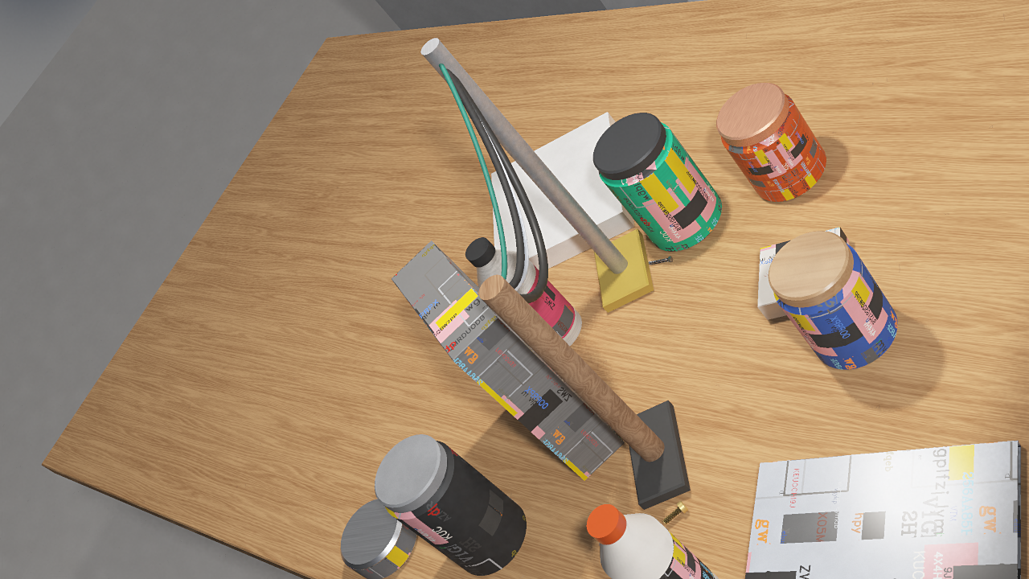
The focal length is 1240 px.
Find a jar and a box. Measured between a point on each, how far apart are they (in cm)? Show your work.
Jar: pixel (833, 300), depth ≈ 107.5 cm
Box: pixel (504, 362), depth ≈ 113.6 cm
Offset in the image plane ≈ 29.1 cm
Depth offset = 113.6 - 107.5 = 6.1 cm
Total distance = sqrt(offset in the image plane^2 + depth offset^2) = sqrt(29.1^2 + 6.1^2) = 29.7 cm
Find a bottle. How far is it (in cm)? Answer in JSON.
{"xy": [641, 548], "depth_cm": 100.6}
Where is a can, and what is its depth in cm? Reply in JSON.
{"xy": [375, 542], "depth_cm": 132.1}
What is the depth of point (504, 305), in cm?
103.1
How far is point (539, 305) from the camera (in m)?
1.335
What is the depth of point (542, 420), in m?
1.189
